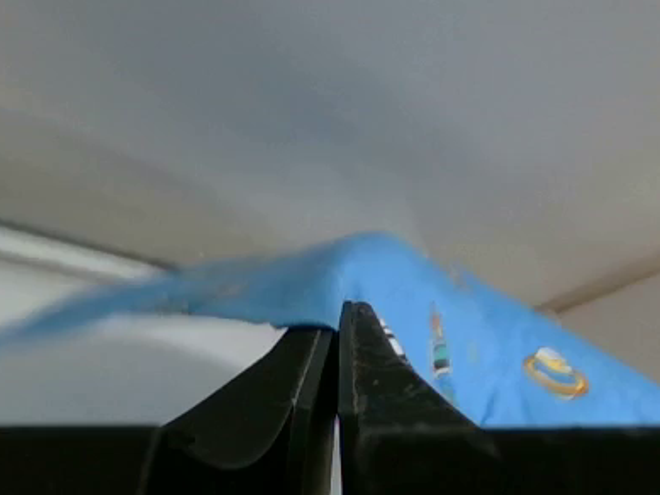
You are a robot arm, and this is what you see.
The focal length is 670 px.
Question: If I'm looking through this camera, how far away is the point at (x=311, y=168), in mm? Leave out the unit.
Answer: 517

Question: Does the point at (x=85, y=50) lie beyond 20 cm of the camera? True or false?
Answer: True

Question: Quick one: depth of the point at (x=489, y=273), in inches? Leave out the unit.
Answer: 31.4

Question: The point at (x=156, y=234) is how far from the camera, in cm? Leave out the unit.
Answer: 57.2

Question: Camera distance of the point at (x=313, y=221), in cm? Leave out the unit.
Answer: 59.8

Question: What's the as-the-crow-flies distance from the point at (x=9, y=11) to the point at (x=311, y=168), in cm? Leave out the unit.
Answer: 23.9

